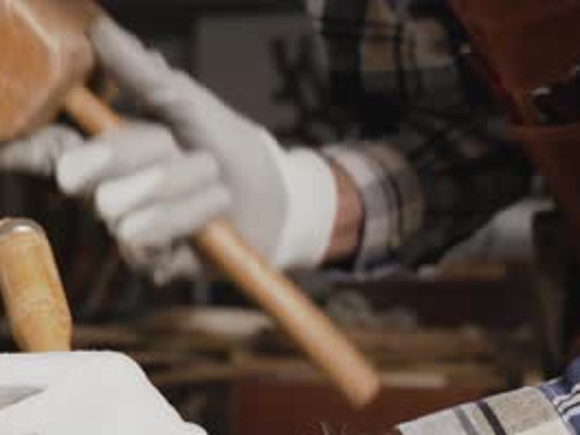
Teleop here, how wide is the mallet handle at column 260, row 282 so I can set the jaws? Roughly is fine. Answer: 1 inch.
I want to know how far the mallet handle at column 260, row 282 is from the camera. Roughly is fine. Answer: 50 inches.
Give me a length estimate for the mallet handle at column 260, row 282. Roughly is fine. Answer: 12 inches.
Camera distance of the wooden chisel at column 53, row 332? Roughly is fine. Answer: 39 inches.
